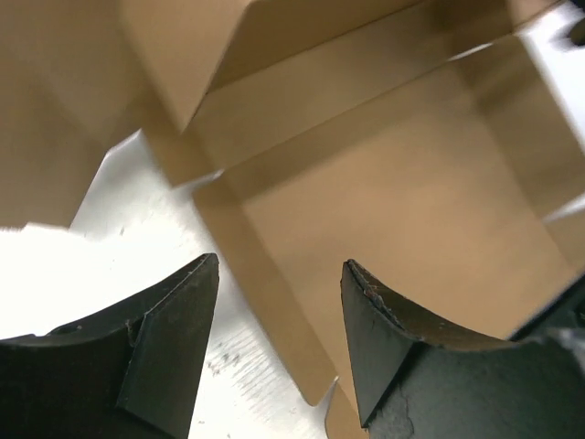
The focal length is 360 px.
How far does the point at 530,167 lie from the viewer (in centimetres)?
36.3

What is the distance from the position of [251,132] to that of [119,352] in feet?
0.780

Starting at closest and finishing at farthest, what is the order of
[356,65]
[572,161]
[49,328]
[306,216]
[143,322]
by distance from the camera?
[143,322], [49,328], [306,216], [356,65], [572,161]

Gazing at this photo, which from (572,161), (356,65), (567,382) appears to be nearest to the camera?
(567,382)

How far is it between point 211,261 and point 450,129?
0.972 ft

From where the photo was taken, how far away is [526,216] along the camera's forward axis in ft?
1.170

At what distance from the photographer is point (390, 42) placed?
13.09 inches

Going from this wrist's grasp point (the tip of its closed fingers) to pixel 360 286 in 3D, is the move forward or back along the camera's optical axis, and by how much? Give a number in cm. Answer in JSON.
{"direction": "back", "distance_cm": 4.1}

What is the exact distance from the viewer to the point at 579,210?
14.70 inches

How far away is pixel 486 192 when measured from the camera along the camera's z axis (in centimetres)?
34.7

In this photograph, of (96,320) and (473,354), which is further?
(96,320)

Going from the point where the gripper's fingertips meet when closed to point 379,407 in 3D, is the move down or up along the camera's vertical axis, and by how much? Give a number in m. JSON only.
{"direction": "down", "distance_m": 0.026}

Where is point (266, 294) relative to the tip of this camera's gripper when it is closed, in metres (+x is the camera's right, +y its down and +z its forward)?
(-0.013, 0.037, 0.122)

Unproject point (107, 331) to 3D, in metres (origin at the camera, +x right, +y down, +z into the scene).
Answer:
(-0.036, 0.021, 0.071)

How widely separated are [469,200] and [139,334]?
33.5cm

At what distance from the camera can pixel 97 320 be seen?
8.1 cm

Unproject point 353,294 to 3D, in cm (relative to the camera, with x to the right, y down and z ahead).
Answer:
(2.1, 2.4, 12.0)

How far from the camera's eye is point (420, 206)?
0.323 metres

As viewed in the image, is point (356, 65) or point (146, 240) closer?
point (146, 240)

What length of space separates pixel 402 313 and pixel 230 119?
23.0 centimetres

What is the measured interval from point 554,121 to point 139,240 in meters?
0.412

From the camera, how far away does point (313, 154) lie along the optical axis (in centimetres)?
30.0

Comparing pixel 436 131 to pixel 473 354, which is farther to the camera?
pixel 436 131

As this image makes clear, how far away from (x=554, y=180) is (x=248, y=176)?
1.033ft

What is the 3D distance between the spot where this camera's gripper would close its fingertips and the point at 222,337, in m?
0.134

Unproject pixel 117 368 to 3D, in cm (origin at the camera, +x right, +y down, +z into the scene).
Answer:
(-3.2, 2.7, 6.7)

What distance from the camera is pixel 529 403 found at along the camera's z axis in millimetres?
37
